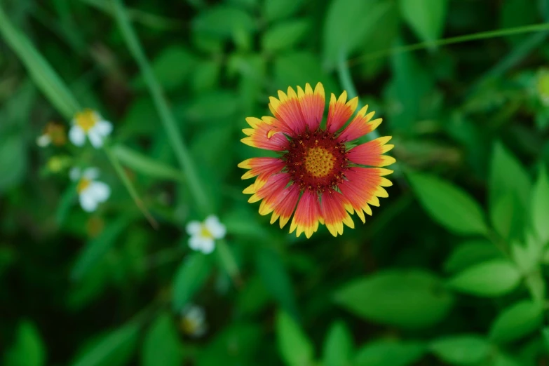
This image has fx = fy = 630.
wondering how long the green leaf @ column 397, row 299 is 2.2 in
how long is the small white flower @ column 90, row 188 0.9 in
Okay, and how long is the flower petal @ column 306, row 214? 0.6 in
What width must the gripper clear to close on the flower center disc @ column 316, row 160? 0.9 in
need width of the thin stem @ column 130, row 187 0.1 in
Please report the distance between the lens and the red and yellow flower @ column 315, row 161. 9.3 in
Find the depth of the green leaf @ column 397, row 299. 11.7 in
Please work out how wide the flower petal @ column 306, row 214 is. 0.4 in
